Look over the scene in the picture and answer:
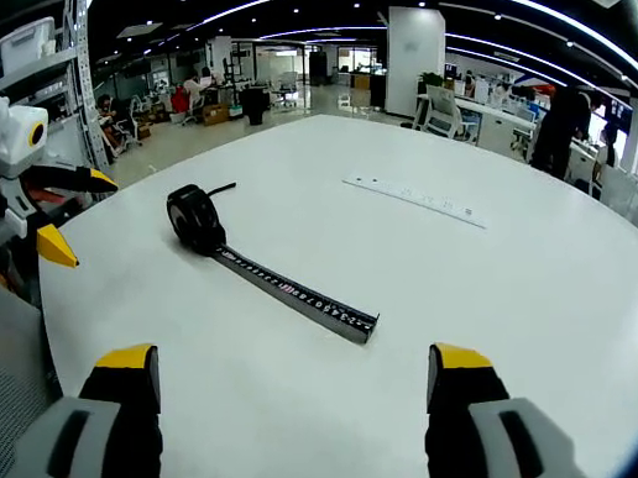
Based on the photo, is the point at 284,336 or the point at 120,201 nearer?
the point at 284,336

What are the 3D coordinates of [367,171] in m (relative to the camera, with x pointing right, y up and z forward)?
(0.110, 0.149, 0.559)

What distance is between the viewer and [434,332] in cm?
24.2

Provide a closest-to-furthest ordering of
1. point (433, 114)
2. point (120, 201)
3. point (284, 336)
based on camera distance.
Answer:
1. point (284, 336)
2. point (120, 201)
3. point (433, 114)

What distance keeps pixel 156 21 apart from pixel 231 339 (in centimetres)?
595.5

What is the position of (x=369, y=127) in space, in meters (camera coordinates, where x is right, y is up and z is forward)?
(0.192, 0.409, 0.899)

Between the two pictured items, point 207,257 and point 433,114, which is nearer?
point 207,257

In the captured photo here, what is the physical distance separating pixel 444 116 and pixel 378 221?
2.581m

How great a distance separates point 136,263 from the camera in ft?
1.015

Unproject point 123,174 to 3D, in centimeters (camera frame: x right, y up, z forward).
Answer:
(-239.8, 77.2, 249.0)

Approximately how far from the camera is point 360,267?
320mm

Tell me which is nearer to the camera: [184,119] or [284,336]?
[284,336]

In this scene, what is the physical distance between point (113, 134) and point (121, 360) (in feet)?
14.918

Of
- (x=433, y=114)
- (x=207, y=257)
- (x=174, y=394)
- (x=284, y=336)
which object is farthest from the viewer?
(x=433, y=114)

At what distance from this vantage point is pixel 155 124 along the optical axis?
14.536 ft

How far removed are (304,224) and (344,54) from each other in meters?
6.112

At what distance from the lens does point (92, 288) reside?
0.262 m

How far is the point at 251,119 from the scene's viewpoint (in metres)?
4.084

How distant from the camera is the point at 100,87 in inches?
134.58

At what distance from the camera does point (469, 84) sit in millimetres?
3866

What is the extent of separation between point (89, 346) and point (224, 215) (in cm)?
29.2

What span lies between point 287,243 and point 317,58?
590.2 centimetres

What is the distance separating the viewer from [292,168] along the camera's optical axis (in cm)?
56.5
